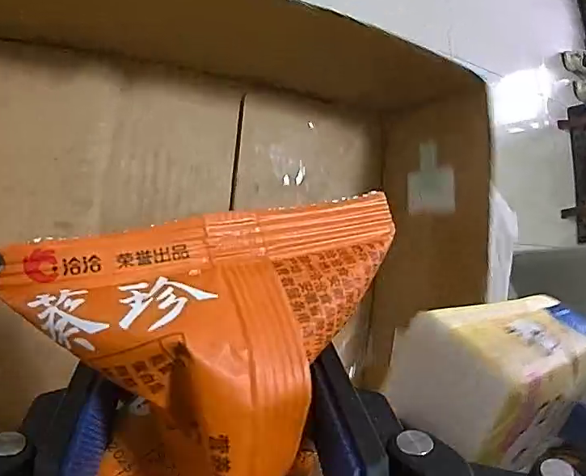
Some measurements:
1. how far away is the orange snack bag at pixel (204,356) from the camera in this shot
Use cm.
8.2 cm, roughly.
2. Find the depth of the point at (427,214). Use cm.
Roughly 34.9 cm from the viewpoint.
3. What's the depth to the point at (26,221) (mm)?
I'd say 258 mm.
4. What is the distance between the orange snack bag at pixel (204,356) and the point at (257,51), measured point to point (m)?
About 0.231 m.
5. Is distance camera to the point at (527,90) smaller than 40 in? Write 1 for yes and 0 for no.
0
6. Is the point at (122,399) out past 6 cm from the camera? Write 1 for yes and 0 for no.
1
